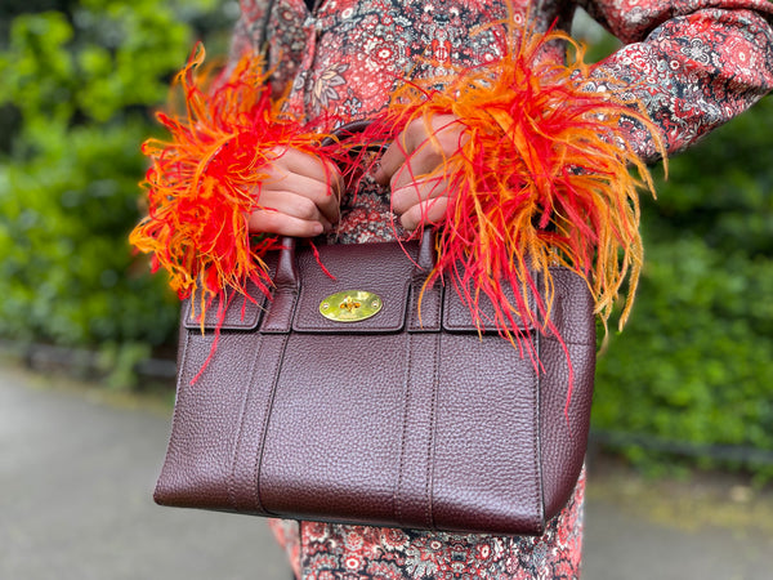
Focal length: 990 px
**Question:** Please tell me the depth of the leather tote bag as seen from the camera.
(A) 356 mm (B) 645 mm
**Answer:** (B) 645 mm

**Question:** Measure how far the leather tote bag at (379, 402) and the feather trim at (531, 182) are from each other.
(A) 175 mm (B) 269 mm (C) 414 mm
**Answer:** (A) 175 mm

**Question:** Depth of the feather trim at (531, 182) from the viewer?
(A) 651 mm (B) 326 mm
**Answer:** (A) 651 mm

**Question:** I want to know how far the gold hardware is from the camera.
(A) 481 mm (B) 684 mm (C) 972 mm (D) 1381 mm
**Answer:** (B) 684 mm

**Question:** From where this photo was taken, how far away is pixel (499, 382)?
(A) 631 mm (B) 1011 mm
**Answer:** (A) 631 mm

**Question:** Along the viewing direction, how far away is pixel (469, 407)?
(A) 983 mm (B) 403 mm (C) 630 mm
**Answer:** (C) 630 mm

